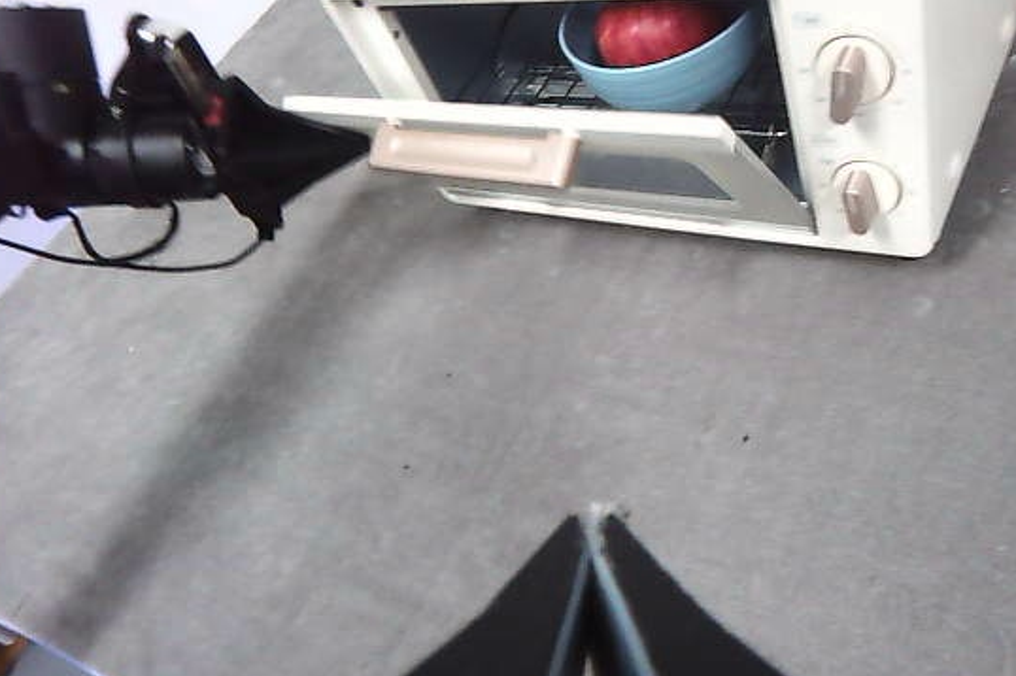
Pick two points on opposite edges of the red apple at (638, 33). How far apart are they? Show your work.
Actual size ≈ 6.8 cm
Edges: (595, 37), (717, 28)
Apparent size = sqrt((717 - 595)^2 + (37 - 28)^2) = 122 px
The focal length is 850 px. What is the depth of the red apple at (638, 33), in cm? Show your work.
Depth = focal length * actual size / apparent size = 850 * 6.8 / 122 = 47.4 cm
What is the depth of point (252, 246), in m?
0.74
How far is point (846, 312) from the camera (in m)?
0.51
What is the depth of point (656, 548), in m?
0.46
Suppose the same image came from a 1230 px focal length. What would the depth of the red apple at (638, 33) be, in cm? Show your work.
Depth = focal length * actual size / apparent size = 1230 * 6.8 / 122 = 68.6 cm
